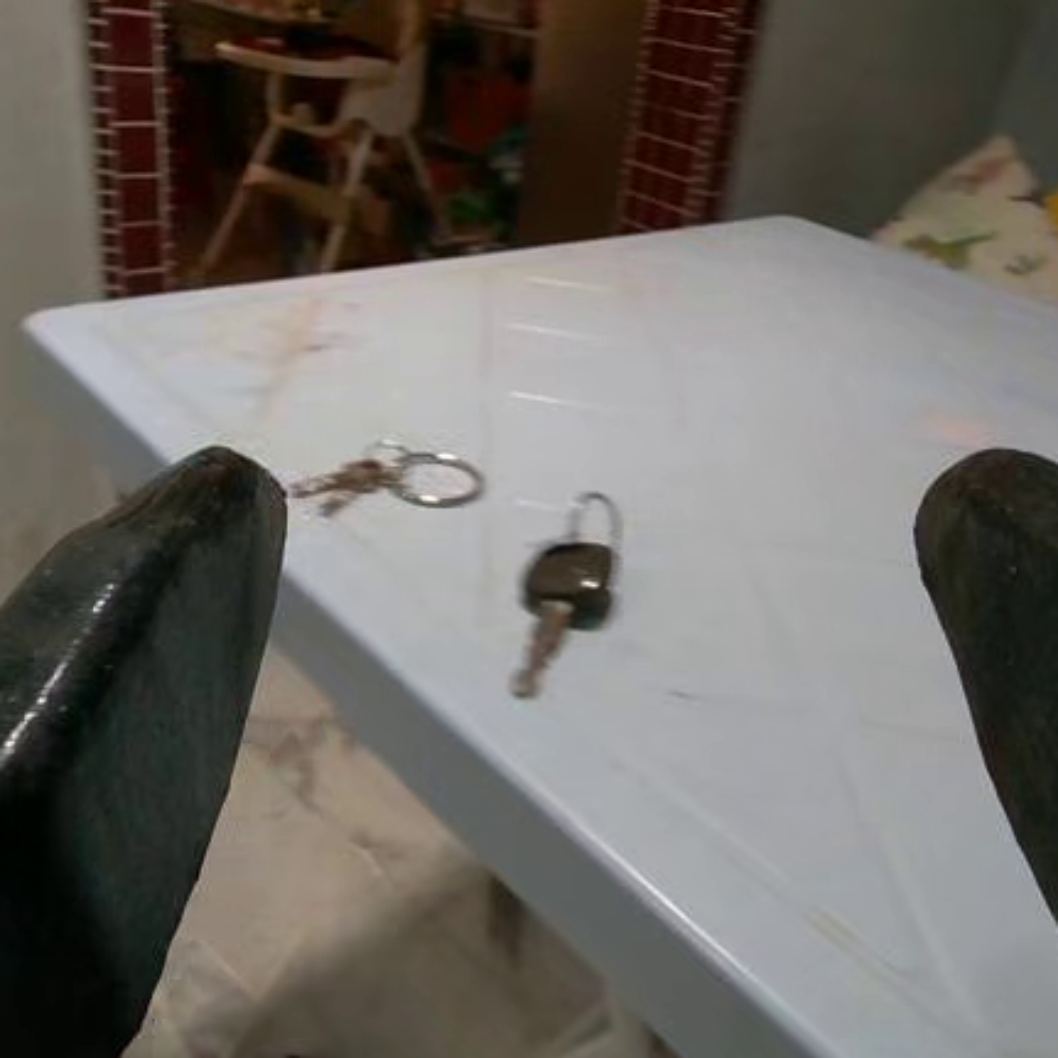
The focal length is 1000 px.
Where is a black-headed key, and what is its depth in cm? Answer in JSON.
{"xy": [570, 580], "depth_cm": 36.1}
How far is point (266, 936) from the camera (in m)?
1.01
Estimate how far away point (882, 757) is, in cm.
31.9
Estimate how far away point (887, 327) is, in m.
0.81
